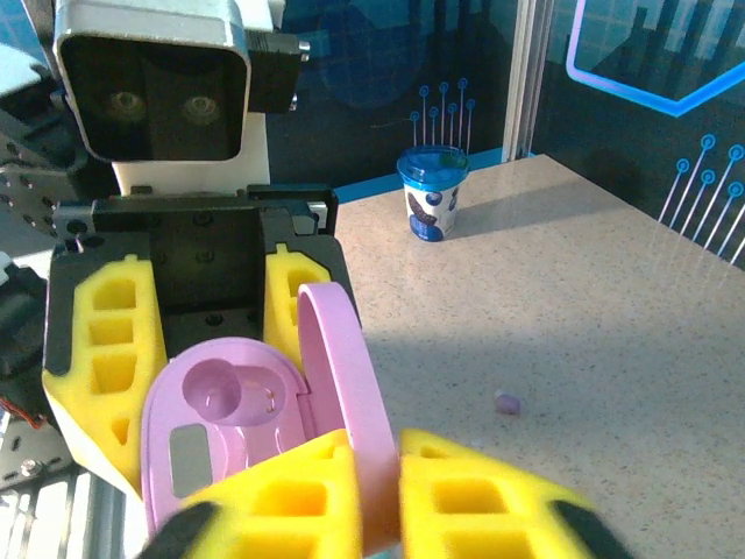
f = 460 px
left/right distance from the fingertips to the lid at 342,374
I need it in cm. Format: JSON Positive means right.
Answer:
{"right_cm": -0.7}
